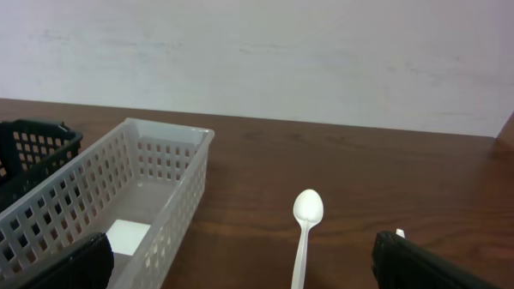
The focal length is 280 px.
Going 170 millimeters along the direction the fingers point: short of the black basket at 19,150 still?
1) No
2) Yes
2) Yes
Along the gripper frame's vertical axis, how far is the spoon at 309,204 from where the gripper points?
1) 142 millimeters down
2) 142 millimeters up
1) 142 millimeters down
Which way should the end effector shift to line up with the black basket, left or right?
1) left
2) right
1) left
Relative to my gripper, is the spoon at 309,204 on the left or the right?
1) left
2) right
2) right
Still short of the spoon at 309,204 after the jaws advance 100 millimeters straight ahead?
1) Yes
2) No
1) Yes
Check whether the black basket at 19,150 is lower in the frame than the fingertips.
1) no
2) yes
1) no
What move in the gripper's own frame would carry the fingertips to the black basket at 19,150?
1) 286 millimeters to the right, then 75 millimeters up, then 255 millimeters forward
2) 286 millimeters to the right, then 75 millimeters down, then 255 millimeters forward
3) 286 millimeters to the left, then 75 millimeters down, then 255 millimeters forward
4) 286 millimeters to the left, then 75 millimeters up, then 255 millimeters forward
3) 286 millimeters to the left, then 75 millimeters down, then 255 millimeters forward
